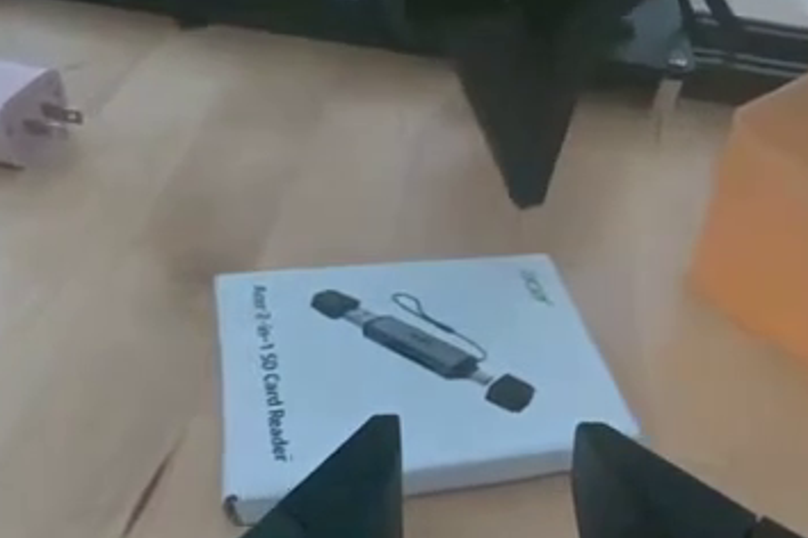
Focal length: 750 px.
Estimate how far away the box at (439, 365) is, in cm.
22.7
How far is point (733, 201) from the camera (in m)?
0.256
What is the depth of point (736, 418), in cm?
24.3
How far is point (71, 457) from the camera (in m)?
0.205
